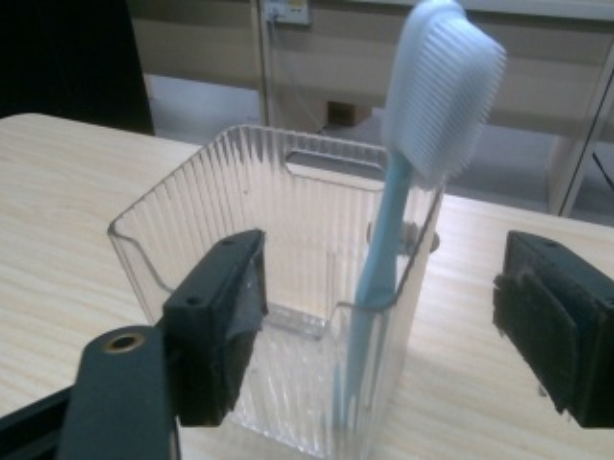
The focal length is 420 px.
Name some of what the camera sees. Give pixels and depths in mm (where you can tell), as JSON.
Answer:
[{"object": "clear ribbed plastic holder", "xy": [275, 288]}, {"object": "light-blue toothbrush", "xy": [388, 219], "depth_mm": 107}]

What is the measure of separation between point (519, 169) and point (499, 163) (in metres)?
0.086

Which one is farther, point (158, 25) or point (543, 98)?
point (158, 25)

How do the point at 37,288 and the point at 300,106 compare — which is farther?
the point at 300,106

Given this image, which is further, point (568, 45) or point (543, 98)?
point (543, 98)

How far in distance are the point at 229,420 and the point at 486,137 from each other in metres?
2.102

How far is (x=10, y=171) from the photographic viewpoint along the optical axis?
43.5cm

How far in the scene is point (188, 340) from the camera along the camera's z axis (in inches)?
2.80

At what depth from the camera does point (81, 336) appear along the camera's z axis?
0.255 metres

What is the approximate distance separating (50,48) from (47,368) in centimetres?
131.9

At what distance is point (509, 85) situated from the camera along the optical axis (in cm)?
122.9

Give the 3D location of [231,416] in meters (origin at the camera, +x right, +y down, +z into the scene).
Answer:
(-0.035, 0.089, 0.202)

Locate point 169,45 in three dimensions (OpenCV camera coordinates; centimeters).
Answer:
(-53.3, -72.7, 168.5)

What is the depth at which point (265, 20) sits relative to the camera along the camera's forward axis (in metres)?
1.450

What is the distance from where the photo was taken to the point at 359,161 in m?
0.193

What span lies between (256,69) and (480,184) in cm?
97.9

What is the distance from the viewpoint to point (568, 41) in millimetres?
1100

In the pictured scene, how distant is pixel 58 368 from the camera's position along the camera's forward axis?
23.6 cm
